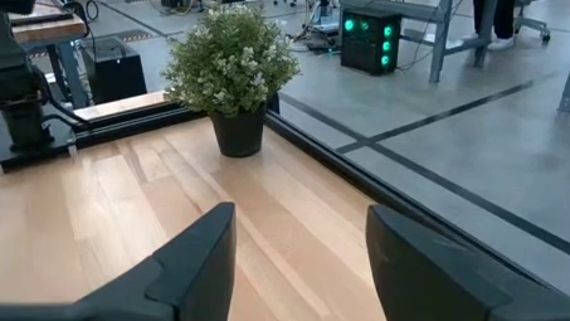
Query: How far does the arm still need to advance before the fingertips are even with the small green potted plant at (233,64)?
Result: Still 43.7 centimeters.
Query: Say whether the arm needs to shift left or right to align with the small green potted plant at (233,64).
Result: The small green potted plant at (233,64)? left.
